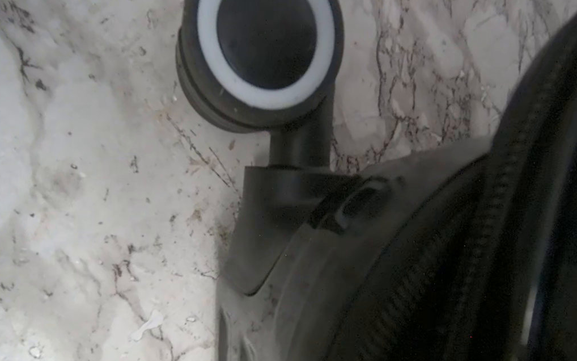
Question: distance the spot at [57, 112] and the spot at [209, 286]
I need it in millimeters. Reply in plain English.
Answer: It's about 89 millimetres.

Question: Which is at less depth: the spot at [209, 286] or the spot at [55, 130]? Reply in plain English.
Answer: The spot at [55, 130] is closer.

Question: Please identify which of the spot at [364, 55] and the spot at [73, 264] is nearest the camera. Reply in plain English.
Answer: Should be the spot at [73, 264].

Question: camera to the spot at [124, 125] distance pls
I need it in millimeters. Reply in plain English.
Answer: Estimated at 152 millimetres.

Question: what depth is the spot at [57, 112] at
I need it in millimeters. Reply in plain English.
Answer: Roughly 142 millimetres.

Question: Work out how far the spot at [55, 130] is from the spot at [73, 264]. I need it in millimeters. Reply in plain English.
Answer: approx 48 millimetres

Question: Can you measure the spot at [124, 125] to the spot at [364, 55], in millimeters? Reply in plain English.
Answer: About 120 millimetres.

